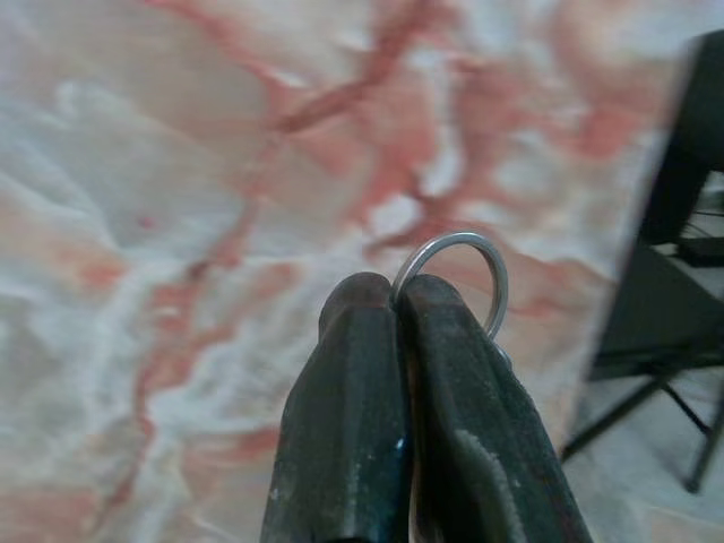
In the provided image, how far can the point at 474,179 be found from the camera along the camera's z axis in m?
0.260

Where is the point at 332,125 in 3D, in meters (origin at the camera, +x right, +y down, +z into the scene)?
(-0.014, -0.067, 0.219)

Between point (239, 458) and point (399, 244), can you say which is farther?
point (239, 458)

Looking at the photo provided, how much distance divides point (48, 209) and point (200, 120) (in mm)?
78

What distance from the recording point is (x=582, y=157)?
0.907 feet

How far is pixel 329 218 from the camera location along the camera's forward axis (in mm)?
245

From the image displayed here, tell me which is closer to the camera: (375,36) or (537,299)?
(375,36)

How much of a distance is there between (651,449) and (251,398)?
944 mm

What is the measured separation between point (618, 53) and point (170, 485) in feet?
1.277

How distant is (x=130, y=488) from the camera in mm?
306

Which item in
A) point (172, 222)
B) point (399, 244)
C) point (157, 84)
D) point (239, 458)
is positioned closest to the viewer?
point (157, 84)

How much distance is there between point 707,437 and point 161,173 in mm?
1132

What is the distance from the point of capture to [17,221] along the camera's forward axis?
19.9 cm

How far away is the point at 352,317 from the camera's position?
0.072m

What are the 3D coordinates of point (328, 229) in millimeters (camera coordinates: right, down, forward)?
(-18, -19, 248)

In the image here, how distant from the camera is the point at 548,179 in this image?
0.907 ft

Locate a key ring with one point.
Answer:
(464, 272)

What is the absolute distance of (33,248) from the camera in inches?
8.16
